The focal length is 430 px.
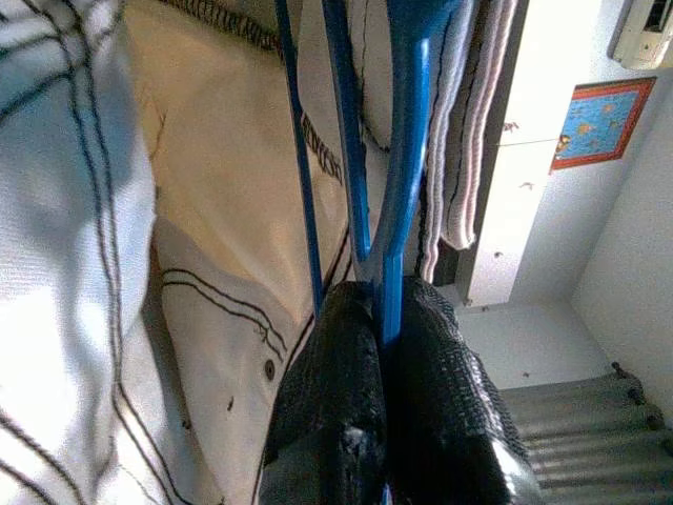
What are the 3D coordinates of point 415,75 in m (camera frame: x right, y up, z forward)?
(0.011, 0.024, 0.058)

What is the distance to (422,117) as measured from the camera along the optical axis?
2.37 inches

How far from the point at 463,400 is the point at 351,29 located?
0.245ft

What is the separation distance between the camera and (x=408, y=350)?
0.223 ft

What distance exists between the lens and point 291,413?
0.214 feet

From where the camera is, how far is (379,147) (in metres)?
0.097

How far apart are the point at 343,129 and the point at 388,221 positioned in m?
0.032

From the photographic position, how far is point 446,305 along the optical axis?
0.286 ft

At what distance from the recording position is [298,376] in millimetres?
69

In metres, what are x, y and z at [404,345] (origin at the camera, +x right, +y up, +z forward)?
(0.011, -0.016, 0.069)

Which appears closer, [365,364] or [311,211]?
[365,364]

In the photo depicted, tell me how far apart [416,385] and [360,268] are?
3.4 cm

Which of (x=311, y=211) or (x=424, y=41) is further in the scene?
(x=311, y=211)

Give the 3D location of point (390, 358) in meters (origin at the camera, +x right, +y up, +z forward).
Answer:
(0.009, -0.018, 0.070)

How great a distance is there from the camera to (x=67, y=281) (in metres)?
0.118

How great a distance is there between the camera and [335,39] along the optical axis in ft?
0.296

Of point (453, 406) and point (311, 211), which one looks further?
point (311, 211)

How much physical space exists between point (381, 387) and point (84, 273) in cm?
10.0

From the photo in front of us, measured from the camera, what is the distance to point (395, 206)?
0.223ft
